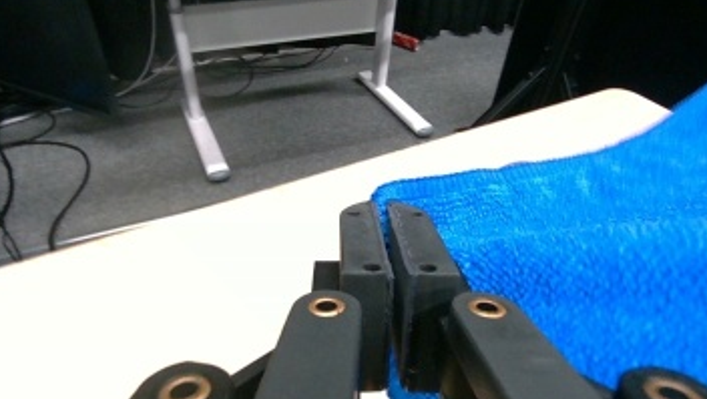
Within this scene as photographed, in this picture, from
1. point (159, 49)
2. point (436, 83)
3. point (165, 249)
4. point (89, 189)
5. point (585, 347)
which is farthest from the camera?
point (436, 83)

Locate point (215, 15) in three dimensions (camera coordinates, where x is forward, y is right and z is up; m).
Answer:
(1.375, -0.435, 0.582)

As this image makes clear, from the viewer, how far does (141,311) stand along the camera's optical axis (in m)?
0.272

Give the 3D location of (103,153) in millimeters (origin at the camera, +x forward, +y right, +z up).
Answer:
(1376, -806, 149)

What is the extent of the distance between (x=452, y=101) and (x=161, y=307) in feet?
5.572

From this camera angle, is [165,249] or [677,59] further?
[677,59]

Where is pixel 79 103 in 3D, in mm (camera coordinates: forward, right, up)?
(1328, -853, 300)

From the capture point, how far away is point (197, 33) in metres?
1.385

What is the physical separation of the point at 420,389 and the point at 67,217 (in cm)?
133.4

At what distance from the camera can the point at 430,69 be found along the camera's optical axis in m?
2.025

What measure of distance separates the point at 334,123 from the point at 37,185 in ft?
3.159

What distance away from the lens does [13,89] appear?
142.5cm

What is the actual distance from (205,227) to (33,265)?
118mm

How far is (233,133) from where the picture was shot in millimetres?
1510

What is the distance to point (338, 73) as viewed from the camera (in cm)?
190.4

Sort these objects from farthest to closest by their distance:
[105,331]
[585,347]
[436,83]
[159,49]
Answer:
[436,83] → [159,49] → [105,331] → [585,347]

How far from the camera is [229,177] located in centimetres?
133.4

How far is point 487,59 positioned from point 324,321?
230.4cm

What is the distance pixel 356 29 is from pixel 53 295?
5.071 ft

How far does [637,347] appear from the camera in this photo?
101 mm

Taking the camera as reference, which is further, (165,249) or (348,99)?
(348,99)

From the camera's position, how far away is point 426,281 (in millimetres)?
76

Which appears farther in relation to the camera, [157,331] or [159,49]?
[159,49]
